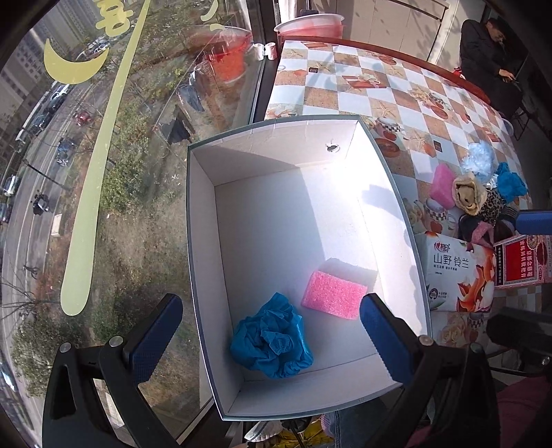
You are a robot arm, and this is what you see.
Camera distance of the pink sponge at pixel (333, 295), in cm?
Approx. 23 cm
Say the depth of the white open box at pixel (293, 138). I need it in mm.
Approx. 240 mm
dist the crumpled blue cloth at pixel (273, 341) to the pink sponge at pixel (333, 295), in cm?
Approx. 9 cm
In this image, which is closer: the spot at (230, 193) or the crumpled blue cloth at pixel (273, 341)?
The crumpled blue cloth at pixel (273, 341)
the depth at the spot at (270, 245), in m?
Approx. 0.27 m
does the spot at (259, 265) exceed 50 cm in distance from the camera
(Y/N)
N
